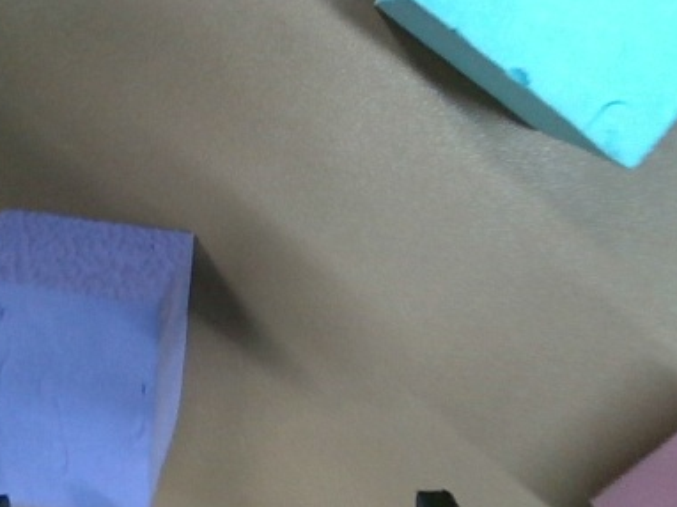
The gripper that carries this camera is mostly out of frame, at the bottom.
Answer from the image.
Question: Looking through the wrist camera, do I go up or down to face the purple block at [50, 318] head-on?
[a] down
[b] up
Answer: b

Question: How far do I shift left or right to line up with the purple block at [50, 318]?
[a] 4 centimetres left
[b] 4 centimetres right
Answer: a

